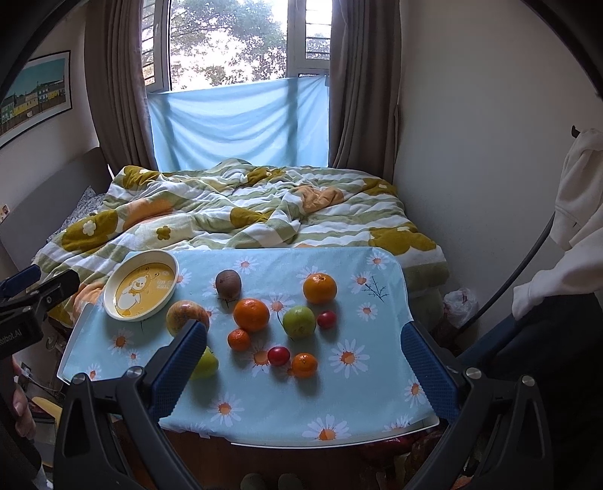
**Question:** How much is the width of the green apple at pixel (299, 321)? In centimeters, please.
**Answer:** 5.0

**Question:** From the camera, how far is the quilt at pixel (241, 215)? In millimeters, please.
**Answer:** 890

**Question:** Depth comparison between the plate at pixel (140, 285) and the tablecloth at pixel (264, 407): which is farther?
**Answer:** plate

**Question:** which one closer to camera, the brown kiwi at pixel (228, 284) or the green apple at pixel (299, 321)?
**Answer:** green apple

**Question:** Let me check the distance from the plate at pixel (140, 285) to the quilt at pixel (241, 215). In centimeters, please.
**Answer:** 53.4

